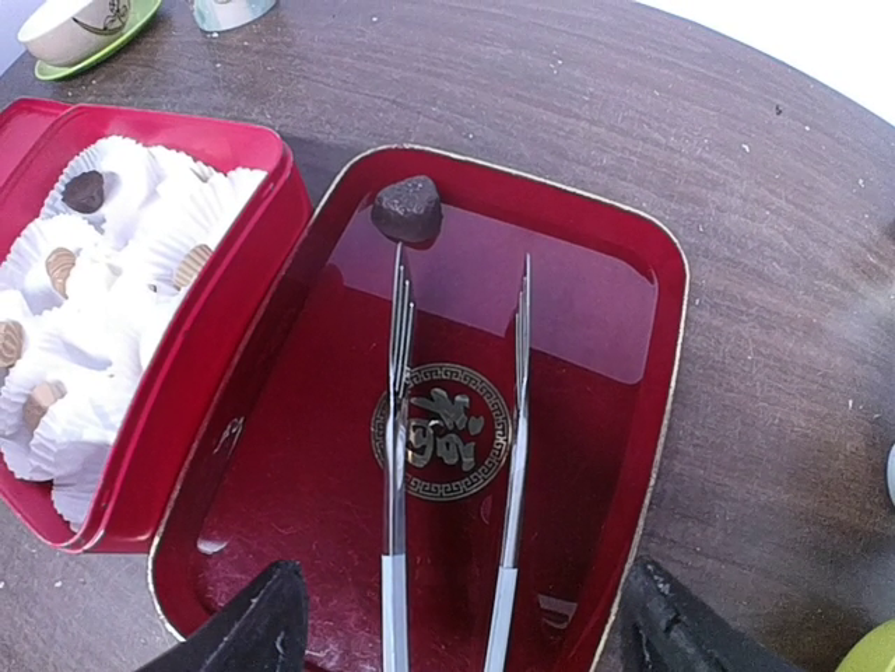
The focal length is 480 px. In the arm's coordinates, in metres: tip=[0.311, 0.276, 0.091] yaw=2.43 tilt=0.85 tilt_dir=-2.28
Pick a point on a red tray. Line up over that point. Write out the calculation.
Red tray: pixel (281, 483)
Spot straight below the gripper: (463, 567)
Offset right in the image ≈ -0.072 m
Offset up in the image ≈ 0.030 m
Image right, in the arm's axes = (cos(yaw), sin(yaw)) = (cos(2.43), sin(2.43)) = (-0.757, 0.653)
Image up, in the arm's axes = (-sin(yaw), cos(yaw)) = (-0.653, -0.757)
Move = offset right × image right + offset up × image up = -0.072 × (-0.757, 0.653) + 0.030 × (-0.653, -0.757) = (0.035, -0.070) m
Goal = tip + move = (0.311, 0.276) + (0.035, -0.070) = (0.346, 0.206) m
Length of the move = √(0.035² + (-0.070)²) = 0.078 m
Lined up already (within 0.02 m)? 0.078 ≥ 0.02, so no
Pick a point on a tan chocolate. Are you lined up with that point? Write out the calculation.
Tan chocolate: pixel (45, 395)
Spot straight below the gripper: (463, 567)
Offset right in the image ≈ -0.206 m
Offset up in the image ≈ 0.057 m
Image right, in the arm's axes = (cos(yaw), sin(yaw)) = (cos(2.43), sin(2.43)) = (-0.757, 0.653)
Image up, in the arm's axes = (-sin(yaw), cos(yaw)) = (-0.653, -0.757)
Move = offset right × image right + offset up × image up = -0.206 × (-0.757, 0.653) + 0.057 × (-0.653, -0.757) = (0.119, -0.178) m
Goal = tip + move = (0.311, 0.276) + (0.119, -0.178) = (0.430, 0.098) m
Length of the move = √(0.119² + (-0.178)²) = 0.214 m
Lined up (within 0.02 m)? 0.214 ≥ 0.02, so no
